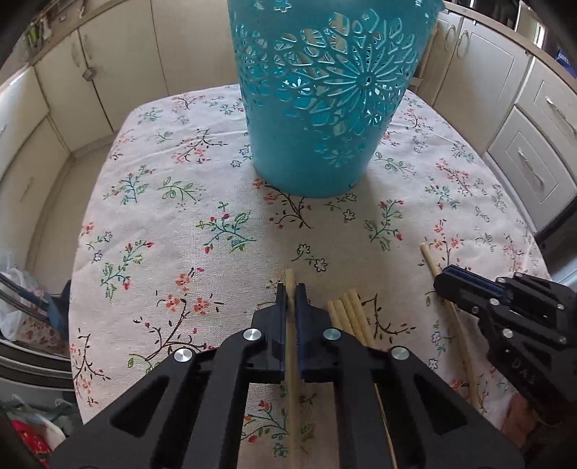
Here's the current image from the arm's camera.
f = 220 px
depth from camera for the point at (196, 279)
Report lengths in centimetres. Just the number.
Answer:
12.9
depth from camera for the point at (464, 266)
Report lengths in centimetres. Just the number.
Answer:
14.0
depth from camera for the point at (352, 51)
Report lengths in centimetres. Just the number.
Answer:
6.6
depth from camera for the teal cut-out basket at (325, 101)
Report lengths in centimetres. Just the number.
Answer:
9.2
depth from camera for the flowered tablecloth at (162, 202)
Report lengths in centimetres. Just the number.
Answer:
15.7
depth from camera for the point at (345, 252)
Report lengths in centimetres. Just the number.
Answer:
14.5
